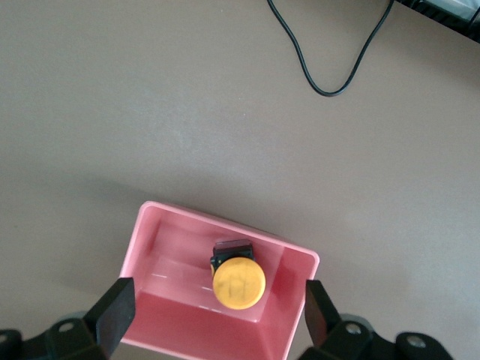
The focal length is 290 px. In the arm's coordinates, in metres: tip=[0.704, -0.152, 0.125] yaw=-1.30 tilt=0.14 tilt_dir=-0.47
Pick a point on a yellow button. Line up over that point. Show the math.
Yellow button: at (238, 283)
Spot straight below the gripper: (218, 247)
Gap right in the picture ≈ 0.013 m
Gap up in the picture ≈ -0.015 m
Picture right, in the arm's axes = (cos(yaw), sin(yaw)) = (cos(-1.30), sin(-1.30)) = (0.267, -0.964)
Picture up, in the arm's axes = (-sin(yaw), cos(yaw)) = (0.964, 0.267)
Move = gap right × picture right + gap up × picture up = 0.013 × (0.267, -0.964) + (-0.015) × (0.964, 0.267) = (-0.011, -0.017) m
New position = tip + move = (0.704, -0.152) + (-0.011, -0.017) = (0.693, -0.169) m
Distance to move = √((-0.011)² + (-0.017)²) = 0.02025 m
Lined up before the move (within 0.02 m)? 0.02025 ≥ 0.02, so no
